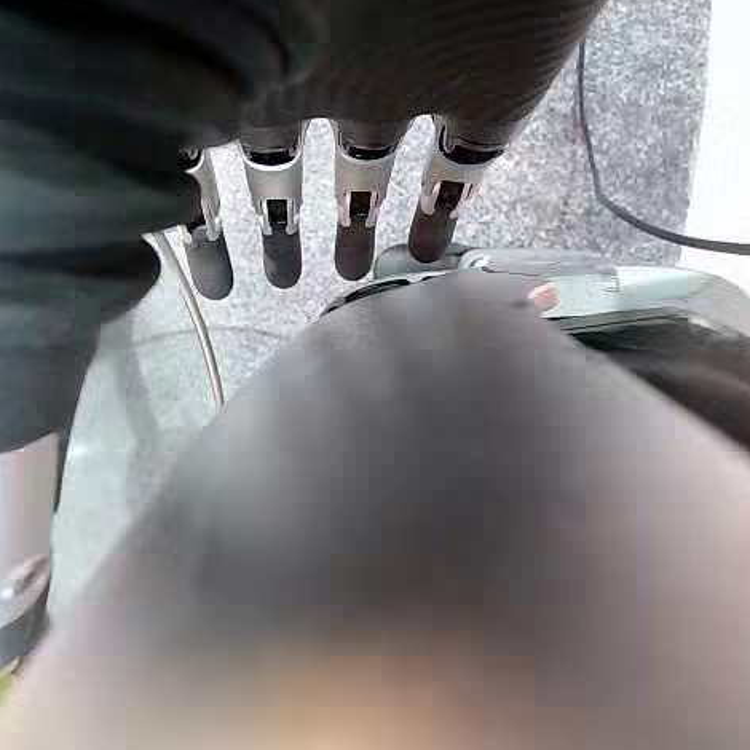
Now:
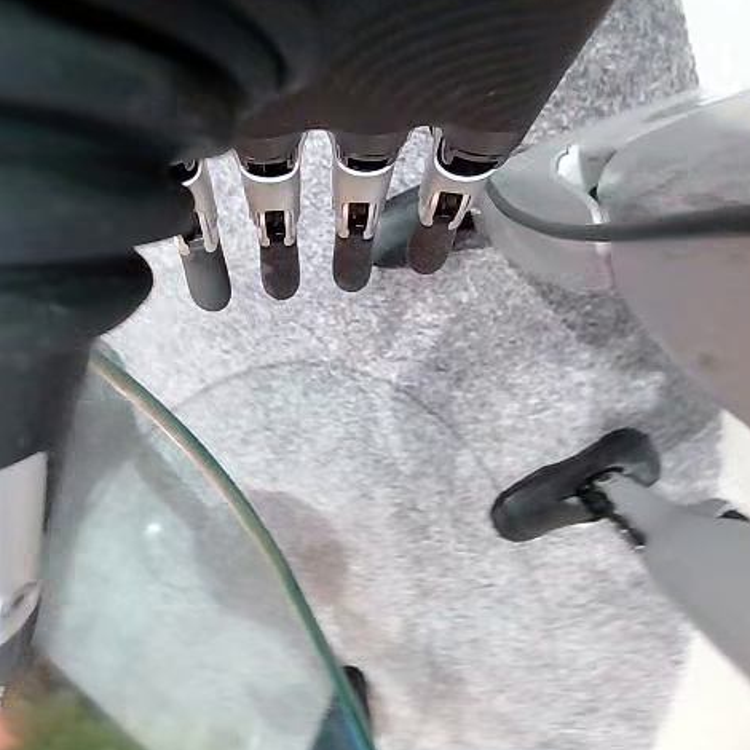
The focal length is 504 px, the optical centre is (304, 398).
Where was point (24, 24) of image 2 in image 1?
on the gripper
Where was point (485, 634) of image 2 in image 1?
hidden
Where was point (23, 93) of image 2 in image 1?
on the gripper
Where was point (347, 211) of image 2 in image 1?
on the gripper
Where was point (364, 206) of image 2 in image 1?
on the gripper
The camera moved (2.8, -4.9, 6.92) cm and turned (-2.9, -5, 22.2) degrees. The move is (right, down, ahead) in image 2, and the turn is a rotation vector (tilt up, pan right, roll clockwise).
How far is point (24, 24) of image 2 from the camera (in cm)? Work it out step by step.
In image 1: it moves with the camera, so can't triangulate
Estimated depth ≈ 3.8 cm
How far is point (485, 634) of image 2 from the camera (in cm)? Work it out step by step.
In image 1: hidden, so can't triangulate
Estimated depth ≈ 67.3 cm
